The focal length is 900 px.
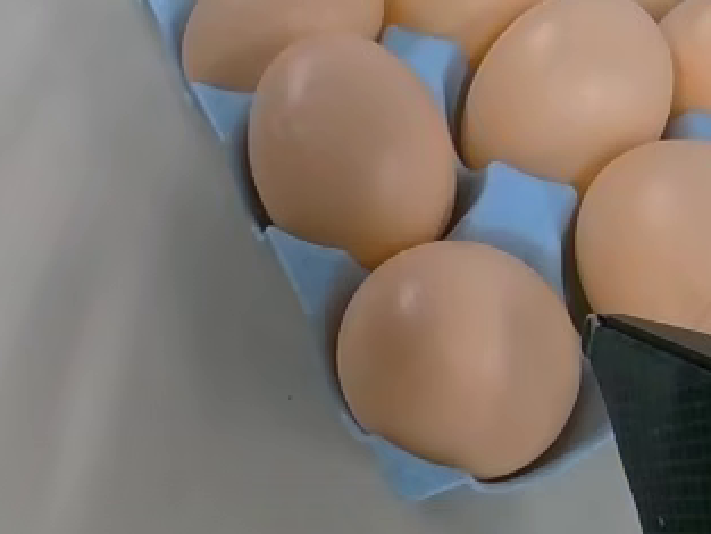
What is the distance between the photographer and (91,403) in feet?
0.579

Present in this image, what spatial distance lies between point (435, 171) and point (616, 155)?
3.8cm

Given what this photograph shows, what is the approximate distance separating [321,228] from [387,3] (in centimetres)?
7.1

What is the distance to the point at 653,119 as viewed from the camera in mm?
186

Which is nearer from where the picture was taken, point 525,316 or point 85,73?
point 525,316

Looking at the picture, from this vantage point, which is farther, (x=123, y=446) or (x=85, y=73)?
(x=85, y=73)

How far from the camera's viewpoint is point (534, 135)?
7.24 inches

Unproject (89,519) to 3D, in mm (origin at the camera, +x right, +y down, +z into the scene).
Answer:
(-49, 46, 160)

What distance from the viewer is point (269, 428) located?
176mm

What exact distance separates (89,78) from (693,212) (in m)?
0.165

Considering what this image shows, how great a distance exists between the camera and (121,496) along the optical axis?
0.536ft

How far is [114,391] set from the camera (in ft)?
0.586

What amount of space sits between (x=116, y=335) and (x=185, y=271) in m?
0.023

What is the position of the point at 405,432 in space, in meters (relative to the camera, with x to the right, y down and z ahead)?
(0.008, 0.026, 0.144)

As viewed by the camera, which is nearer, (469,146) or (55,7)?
(469,146)

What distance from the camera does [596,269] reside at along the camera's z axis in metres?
0.166

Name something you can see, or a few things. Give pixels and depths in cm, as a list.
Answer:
- egg carton (505, 214): 17.2 cm

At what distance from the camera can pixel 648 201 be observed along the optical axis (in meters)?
0.166
